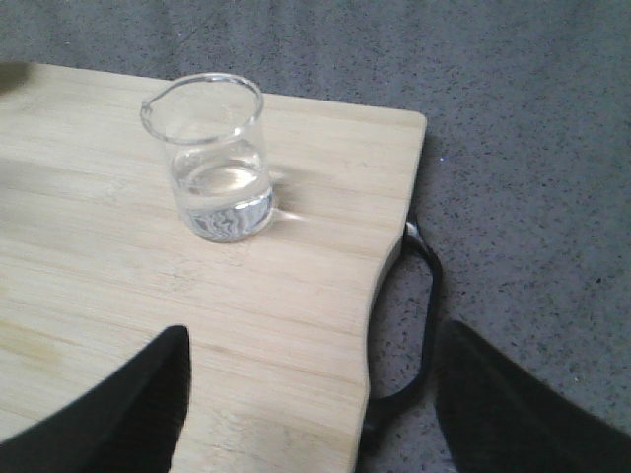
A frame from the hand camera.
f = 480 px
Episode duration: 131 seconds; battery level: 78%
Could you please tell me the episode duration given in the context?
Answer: 131 seconds
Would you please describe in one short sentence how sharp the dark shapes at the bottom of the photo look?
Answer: The dark shapes at the bottom look blurry and out of focus.
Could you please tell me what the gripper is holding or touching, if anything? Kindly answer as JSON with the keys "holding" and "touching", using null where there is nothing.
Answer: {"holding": null, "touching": null}
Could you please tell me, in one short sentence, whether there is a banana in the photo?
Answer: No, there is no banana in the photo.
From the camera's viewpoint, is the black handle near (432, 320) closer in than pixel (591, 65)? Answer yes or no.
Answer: yes
